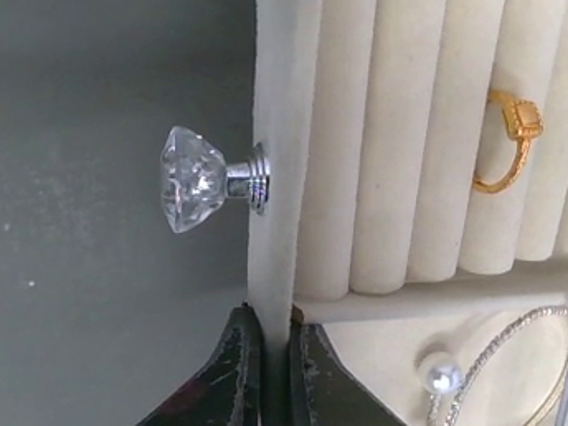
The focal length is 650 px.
depth to the surface at (478, 42) ... 15.1 cm
depth at the surface at (306, 263) ... 16.7 cm
the surface at (558, 365) z-depth ... 20.7 cm
camera-to-surface at (119, 198) distance ... 20.6 cm
